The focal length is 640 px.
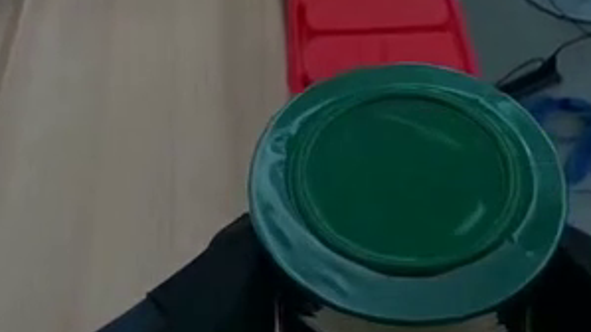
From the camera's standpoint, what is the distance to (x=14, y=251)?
0.743 ft

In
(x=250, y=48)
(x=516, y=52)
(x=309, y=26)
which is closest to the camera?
(x=309, y=26)

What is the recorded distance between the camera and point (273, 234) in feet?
0.28

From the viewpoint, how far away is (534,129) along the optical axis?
90mm

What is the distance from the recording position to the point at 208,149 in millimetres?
250

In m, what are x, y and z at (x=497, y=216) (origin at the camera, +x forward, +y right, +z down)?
(0.083, 0.027, 0.007)

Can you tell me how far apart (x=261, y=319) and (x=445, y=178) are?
3.1 centimetres

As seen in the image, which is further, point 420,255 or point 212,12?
point 212,12

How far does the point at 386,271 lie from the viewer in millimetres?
81

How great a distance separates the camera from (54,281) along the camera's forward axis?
0.716ft

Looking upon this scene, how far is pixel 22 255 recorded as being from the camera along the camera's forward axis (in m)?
0.23

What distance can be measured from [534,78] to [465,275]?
1.59 metres

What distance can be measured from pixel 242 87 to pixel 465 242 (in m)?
0.20

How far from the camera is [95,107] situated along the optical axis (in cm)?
26.9

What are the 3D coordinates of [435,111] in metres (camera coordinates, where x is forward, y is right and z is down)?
(0.093, 0.021, -0.008)

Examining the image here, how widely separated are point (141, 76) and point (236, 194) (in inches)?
3.09

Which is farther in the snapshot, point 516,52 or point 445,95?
point 516,52

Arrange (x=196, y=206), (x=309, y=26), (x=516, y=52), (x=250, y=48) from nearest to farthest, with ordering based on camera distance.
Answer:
1. (x=309, y=26)
2. (x=196, y=206)
3. (x=250, y=48)
4. (x=516, y=52)

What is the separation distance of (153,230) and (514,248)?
16.7 cm

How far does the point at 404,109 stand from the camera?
94 mm

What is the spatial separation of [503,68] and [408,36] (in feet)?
4.97

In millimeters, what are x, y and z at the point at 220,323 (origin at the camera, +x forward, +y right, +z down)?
(72, -8, 17)

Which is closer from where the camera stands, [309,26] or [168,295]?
[168,295]
